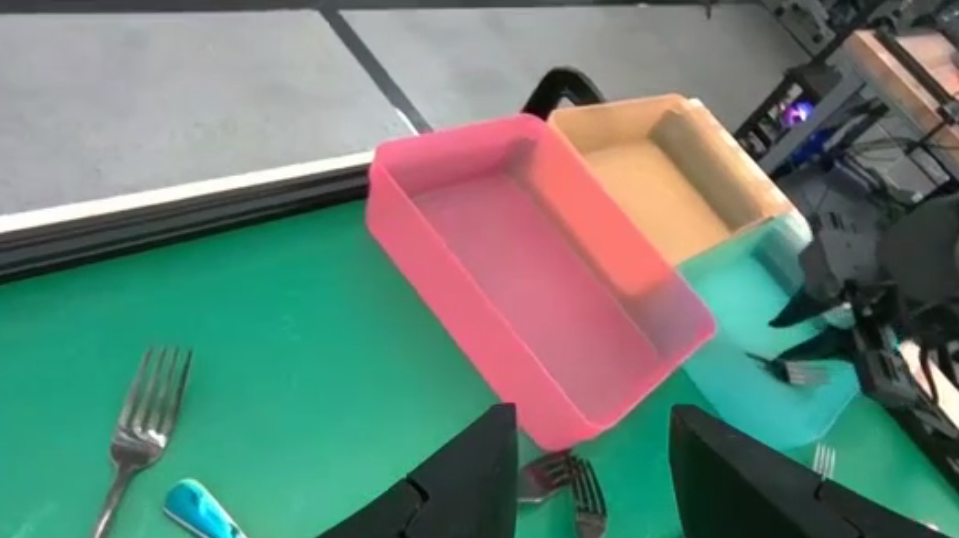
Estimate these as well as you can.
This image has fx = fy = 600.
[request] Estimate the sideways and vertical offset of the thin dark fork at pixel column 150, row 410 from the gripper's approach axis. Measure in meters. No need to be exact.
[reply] 0.22 meters left, 0.09 meters down
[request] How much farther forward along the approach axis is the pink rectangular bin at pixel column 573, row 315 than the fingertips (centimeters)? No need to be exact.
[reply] 39 centimeters
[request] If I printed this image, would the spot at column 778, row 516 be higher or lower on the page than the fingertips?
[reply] lower
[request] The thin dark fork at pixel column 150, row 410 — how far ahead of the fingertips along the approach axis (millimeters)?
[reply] 184 millimeters
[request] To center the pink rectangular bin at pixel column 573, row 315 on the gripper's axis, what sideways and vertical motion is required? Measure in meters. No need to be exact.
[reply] 0.02 meters right, 0.11 meters down
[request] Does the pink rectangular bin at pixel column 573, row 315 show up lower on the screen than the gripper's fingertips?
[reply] no
